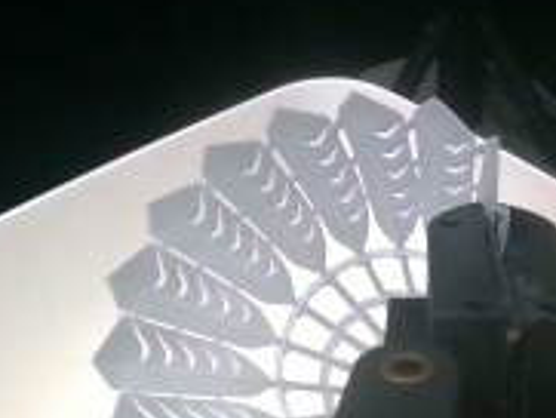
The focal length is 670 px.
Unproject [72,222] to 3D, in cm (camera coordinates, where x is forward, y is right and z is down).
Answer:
(27.8, -7.7, 0.6)

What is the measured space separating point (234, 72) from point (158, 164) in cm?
106.4

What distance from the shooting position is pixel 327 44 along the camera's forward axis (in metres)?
1.404

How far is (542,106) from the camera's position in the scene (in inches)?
55.17

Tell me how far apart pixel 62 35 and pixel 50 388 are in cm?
91.3

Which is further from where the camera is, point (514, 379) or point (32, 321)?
point (32, 321)

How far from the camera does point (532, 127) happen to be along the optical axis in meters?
1.407

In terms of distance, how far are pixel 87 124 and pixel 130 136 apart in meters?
0.083

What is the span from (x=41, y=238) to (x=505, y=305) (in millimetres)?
226

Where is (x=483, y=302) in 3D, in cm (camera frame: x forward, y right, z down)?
(8.0, 2.6, 1.2)

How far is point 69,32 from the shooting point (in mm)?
1126

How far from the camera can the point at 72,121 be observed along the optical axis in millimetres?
1202

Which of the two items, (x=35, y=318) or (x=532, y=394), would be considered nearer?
(x=532, y=394)

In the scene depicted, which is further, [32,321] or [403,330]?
[32,321]

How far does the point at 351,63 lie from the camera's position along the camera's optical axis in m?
1.457

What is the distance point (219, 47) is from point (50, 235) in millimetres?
1051

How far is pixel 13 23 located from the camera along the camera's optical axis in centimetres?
107.9

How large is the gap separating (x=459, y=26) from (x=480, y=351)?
4.783ft

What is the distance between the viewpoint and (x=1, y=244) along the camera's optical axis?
266 millimetres

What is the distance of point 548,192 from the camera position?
9.41 inches

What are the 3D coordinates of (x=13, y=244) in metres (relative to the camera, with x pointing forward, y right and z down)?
(0.268, -0.094, 0.013)
